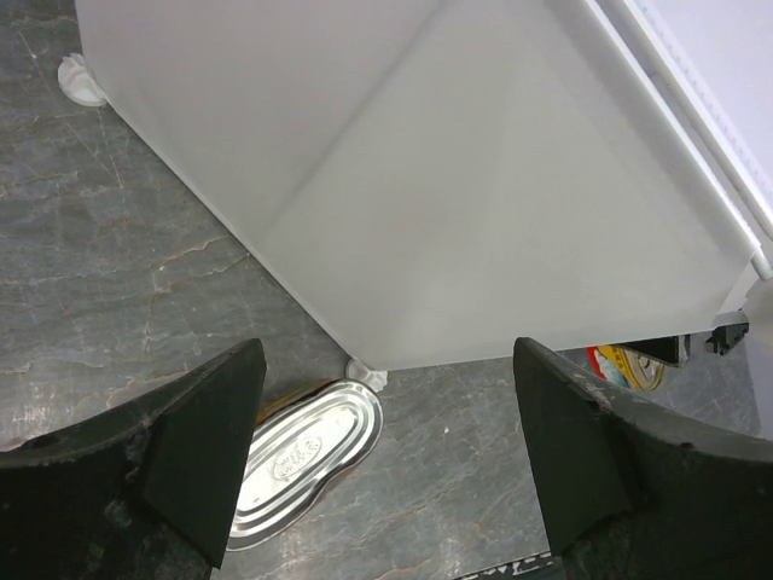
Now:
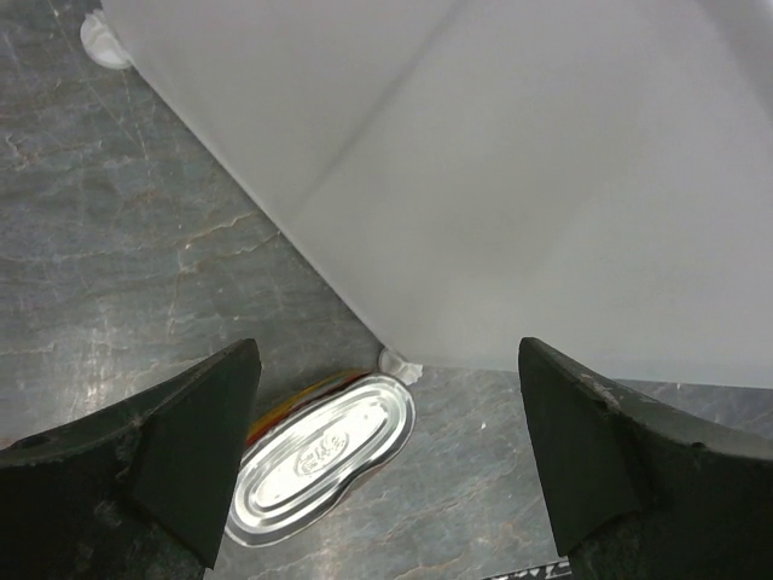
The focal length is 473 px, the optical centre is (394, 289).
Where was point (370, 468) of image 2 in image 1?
[342, 469]
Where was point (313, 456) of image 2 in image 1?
[288, 460]
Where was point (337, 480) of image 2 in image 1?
[312, 482]
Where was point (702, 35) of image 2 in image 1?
[576, 68]
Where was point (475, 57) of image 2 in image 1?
[421, 87]
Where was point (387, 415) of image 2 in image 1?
[356, 419]
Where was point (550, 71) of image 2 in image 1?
[477, 96]
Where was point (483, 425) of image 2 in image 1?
[446, 430]
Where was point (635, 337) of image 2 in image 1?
[563, 310]
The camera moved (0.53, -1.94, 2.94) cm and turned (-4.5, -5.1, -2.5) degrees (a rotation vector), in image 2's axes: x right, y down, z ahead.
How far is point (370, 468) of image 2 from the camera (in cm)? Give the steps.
Same point in image 1: (342, 469)
Lens distortion: small
With the camera's turn undone = (342, 469) rotated by (4.5, 5.1, 2.5) degrees = (378, 425)
Shift in y = 425 - 468 = -43 px
Pixels from centre = 425 - 289 = 136 px
Depth = (focal length * move down - pixels from centre * move ahead) / shift = (473 * (-1.94) - 136 * 2.94) / (-43) = (-917.62 - 399.84) / (-43) = -1317.46 / (-43) = 30.6 cm
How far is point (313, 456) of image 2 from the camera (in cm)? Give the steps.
Same point in image 1: (288, 460)
Lens distortion: small
With the camera's turn undone = (288, 460) rotated by (4.5, 5.1, 2.5) degrees = (327, 413)
Shift in y = 413 - 456 = -43 px
Pixels from centre = 413 - 289 = 124 px
Depth = (focal length * move down - pixels from centre * move ahead) / shift = (473 * (-1.94) - 124 * 2.94) / (-43) = (-917.62 - 364.56) / (-43) = -1282.18 / (-43) = 29.8 cm
